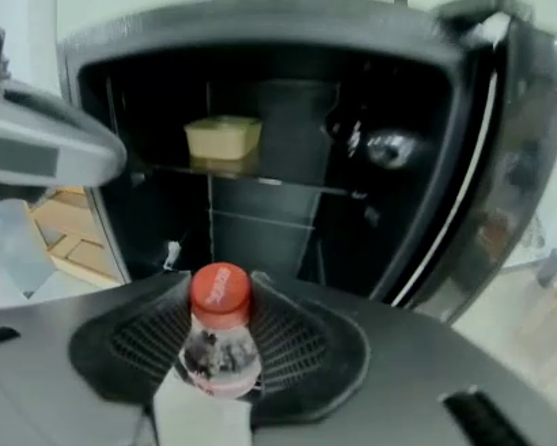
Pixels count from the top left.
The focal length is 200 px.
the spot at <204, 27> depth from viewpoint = 96 millimeters.
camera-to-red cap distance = 98 millimeters.
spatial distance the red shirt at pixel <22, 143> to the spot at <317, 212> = No red shirt in this image.
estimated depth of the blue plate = No blue plate in view.
